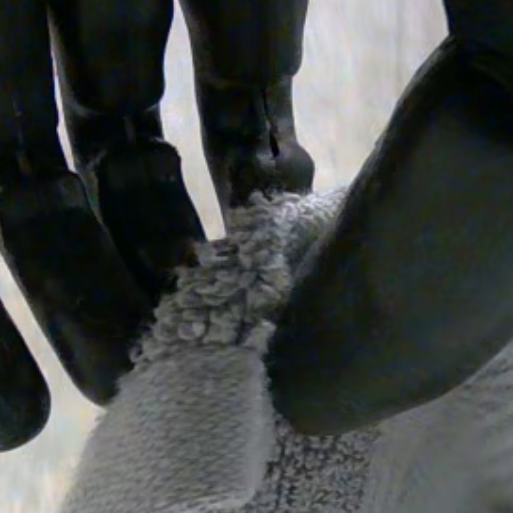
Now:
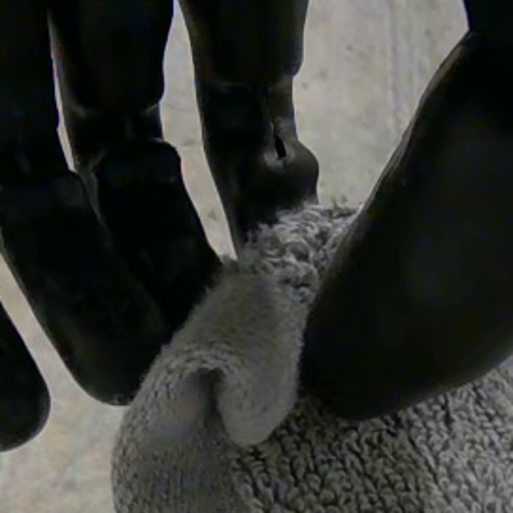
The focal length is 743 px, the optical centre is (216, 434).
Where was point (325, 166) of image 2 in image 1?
hidden
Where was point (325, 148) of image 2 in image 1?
hidden
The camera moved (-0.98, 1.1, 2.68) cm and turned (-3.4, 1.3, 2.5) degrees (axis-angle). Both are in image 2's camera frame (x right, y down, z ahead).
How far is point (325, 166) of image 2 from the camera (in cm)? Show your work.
In image 1: hidden, so can't triangulate
Depth ≈ 54.4 cm
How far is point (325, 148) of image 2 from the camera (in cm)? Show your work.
In image 1: hidden, so can't triangulate
Depth ≈ 54.2 cm
